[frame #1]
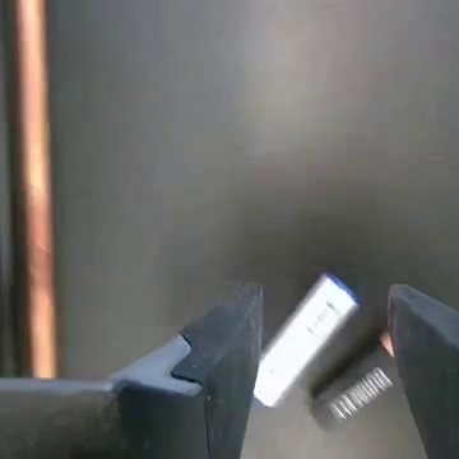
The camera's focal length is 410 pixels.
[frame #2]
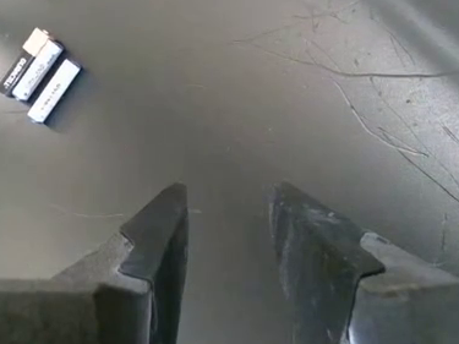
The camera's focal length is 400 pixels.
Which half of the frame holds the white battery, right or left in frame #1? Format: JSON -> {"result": "right"}
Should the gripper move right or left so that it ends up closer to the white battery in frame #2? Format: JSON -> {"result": "left"}
